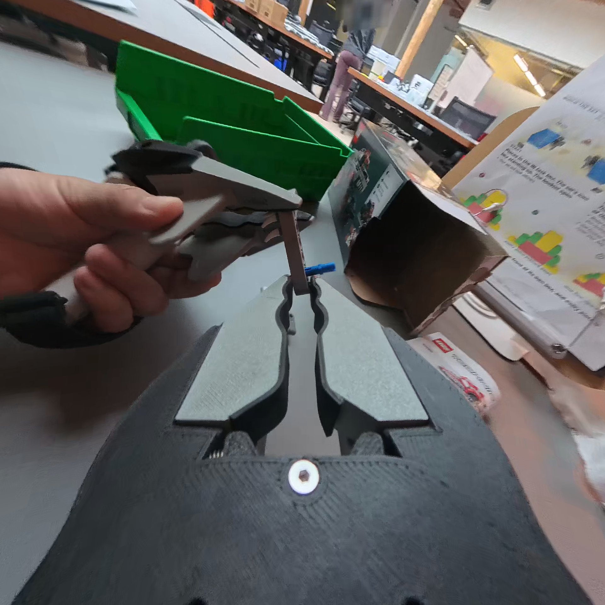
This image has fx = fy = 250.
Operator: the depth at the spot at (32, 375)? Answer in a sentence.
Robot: The spot at (32, 375) has a depth from the camera of 0.162 meters.
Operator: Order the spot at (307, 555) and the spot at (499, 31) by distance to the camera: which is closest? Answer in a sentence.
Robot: Of the spot at (499, 31) and the spot at (307, 555), the one nearer the lens is the spot at (307, 555).
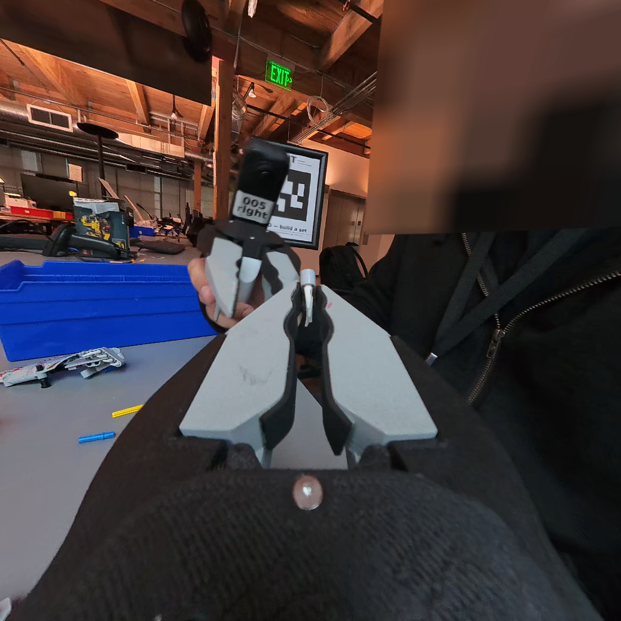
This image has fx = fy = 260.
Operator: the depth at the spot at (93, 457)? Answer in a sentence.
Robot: The spot at (93, 457) has a depth from the camera of 0.205 meters.
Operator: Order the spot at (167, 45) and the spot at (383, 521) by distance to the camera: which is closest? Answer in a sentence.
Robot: Of the spot at (383, 521) and the spot at (167, 45), the one nearer the lens is the spot at (383, 521).
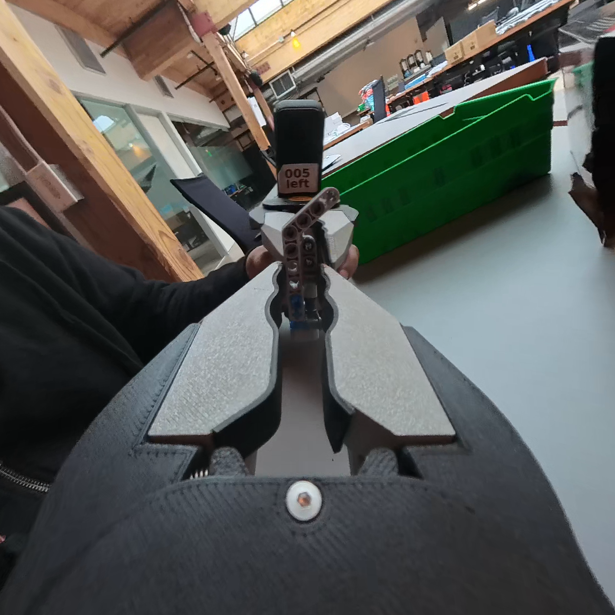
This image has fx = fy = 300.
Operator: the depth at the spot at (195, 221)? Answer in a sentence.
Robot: The spot at (195, 221) has a depth from the camera of 4.494 meters.
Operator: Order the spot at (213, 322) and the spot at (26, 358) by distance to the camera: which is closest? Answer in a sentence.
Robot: Of the spot at (26, 358) and the spot at (213, 322), the one nearer the lens is the spot at (213, 322).
